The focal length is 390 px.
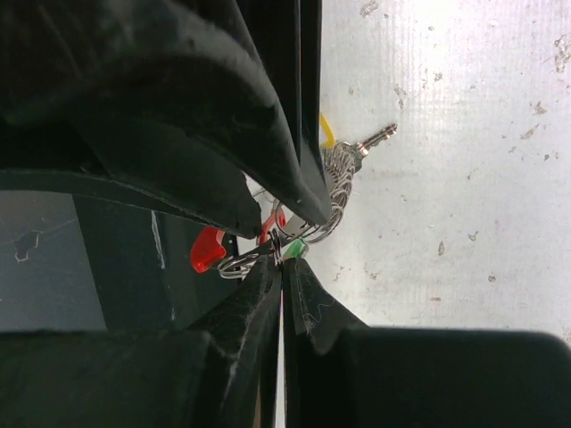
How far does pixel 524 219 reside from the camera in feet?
0.885

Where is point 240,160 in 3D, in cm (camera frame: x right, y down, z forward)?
(-1.1, -1.3, 9.3)

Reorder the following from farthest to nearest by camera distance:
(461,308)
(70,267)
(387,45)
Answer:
(70,267) → (461,308) → (387,45)

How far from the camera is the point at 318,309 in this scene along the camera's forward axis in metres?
0.088

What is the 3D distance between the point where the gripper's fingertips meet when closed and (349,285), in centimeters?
17.1

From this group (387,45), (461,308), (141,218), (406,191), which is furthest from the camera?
(141,218)

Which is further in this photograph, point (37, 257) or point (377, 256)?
point (37, 257)

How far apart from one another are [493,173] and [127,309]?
0.320 m

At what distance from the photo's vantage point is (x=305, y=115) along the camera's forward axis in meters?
0.130

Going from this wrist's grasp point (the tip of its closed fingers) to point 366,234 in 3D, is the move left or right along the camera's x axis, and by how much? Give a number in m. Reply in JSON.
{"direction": "right", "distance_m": 0.063}

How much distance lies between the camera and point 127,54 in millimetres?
37

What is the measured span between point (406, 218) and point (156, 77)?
0.855 ft

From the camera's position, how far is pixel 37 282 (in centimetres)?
35.7

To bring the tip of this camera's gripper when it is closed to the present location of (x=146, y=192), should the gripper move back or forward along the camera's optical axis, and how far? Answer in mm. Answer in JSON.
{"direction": "back", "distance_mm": 49}

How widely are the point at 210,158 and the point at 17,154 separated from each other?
60 millimetres

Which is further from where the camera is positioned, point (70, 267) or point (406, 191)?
point (70, 267)

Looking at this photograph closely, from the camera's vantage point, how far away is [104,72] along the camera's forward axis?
0.038 m

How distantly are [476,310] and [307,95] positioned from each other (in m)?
0.248

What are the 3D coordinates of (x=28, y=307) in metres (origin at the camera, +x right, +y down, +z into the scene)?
(-0.245, 0.089, 0.368)

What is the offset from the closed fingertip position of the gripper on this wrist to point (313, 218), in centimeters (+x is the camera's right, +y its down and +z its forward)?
(1.1, -1.7, -1.5)

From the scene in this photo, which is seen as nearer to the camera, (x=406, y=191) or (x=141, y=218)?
(x=406, y=191)

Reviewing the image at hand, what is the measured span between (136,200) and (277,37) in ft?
0.199

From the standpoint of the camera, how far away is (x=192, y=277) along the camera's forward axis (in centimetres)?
32.8

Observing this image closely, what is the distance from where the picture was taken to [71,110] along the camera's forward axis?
4.4 centimetres

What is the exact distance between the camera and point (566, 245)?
27.0 cm

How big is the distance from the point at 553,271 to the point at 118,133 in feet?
1.004

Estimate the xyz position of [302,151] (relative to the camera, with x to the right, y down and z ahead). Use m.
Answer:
(0.005, -0.020, 0.123)
